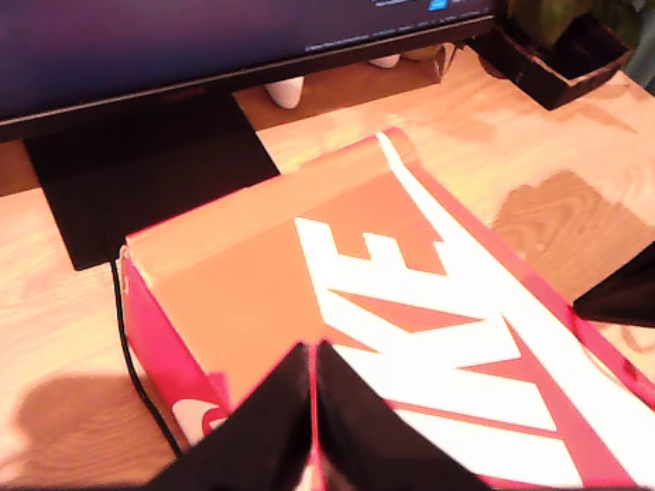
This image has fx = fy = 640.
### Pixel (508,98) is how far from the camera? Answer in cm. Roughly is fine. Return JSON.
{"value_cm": 68}

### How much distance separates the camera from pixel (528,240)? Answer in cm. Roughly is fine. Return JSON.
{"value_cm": 57}

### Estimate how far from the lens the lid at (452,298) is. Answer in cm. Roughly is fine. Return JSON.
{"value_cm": 38}

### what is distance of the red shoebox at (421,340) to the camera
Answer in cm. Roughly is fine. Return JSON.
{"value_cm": 36}

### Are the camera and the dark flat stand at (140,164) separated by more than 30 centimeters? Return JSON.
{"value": true}

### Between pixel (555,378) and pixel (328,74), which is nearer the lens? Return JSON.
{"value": "pixel (555,378)"}

